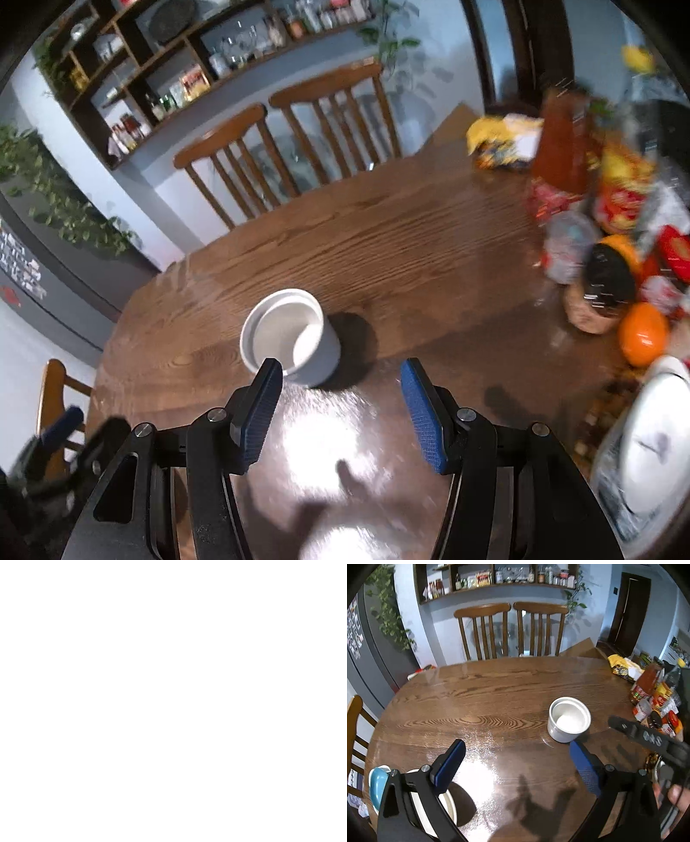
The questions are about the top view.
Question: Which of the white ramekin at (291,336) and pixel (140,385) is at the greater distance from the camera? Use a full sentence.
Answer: Of the white ramekin at (291,336) and pixel (140,385), the more distant from the viewpoint is pixel (140,385).

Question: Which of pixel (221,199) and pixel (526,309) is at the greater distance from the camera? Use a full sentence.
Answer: Of pixel (221,199) and pixel (526,309), the more distant from the viewpoint is pixel (221,199).

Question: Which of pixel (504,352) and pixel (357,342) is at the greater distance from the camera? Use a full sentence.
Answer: Of pixel (504,352) and pixel (357,342), the more distant from the viewpoint is pixel (357,342).

